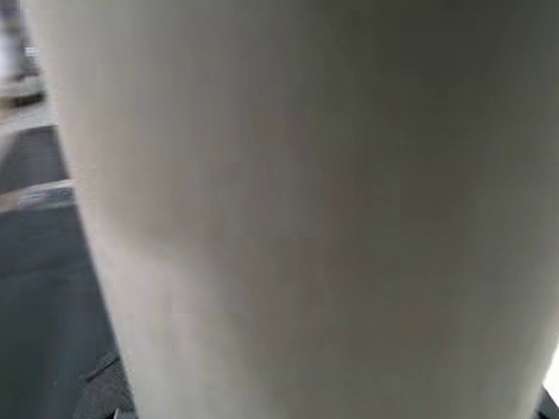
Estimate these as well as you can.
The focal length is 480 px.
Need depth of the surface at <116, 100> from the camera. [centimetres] 4.7 centimetres
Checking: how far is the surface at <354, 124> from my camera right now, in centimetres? 4.5 centimetres
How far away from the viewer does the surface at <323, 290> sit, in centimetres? 4.9 centimetres
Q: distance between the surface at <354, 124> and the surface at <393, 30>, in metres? 0.009 metres
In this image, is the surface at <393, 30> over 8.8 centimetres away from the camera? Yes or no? No
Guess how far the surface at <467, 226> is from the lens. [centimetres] 4.8 centimetres
